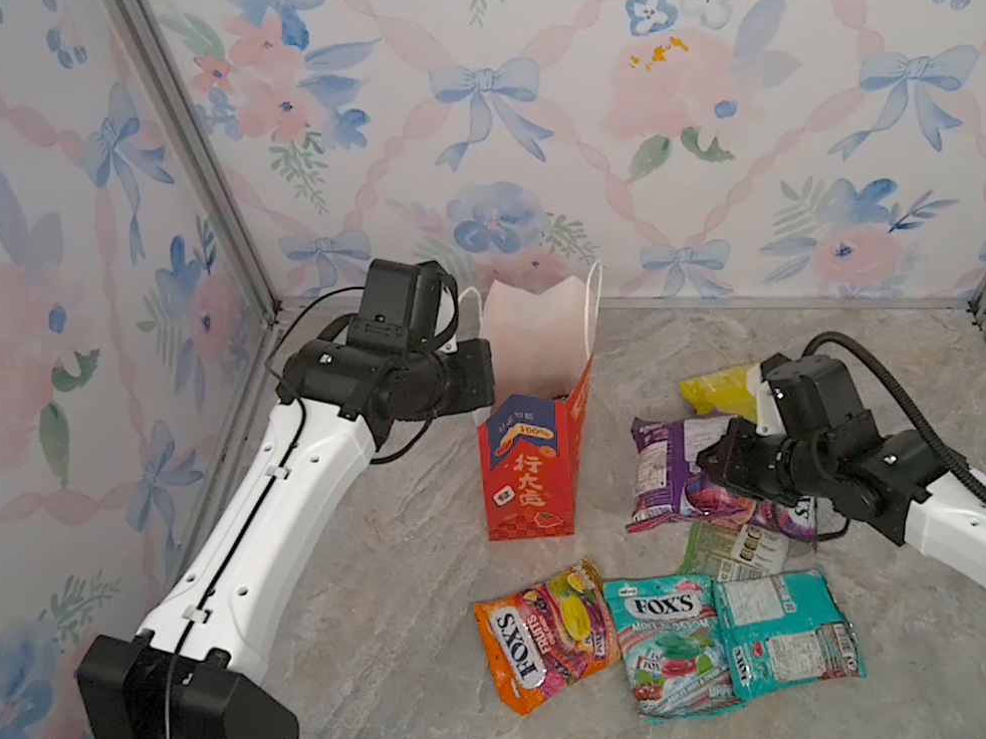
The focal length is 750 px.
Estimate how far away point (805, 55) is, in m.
0.958
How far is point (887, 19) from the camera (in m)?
0.923
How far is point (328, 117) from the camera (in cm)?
101.4
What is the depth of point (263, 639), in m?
0.446
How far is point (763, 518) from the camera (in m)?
0.952
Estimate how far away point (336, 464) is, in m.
0.500
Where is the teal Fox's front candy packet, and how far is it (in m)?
(673, 637), 0.858 m
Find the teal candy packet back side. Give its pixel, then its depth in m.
(777, 629), 0.864 m
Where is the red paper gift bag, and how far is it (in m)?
(532, 434), 0.820 m
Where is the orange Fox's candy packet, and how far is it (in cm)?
(547, 639), 85.3 cm
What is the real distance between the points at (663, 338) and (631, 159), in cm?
28.5
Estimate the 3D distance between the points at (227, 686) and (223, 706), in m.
0.010
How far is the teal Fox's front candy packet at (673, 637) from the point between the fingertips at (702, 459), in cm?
21.0
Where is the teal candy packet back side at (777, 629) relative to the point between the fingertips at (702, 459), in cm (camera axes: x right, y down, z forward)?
9.2, 19.9, 3.5
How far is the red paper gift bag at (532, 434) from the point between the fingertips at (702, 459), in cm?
18.9
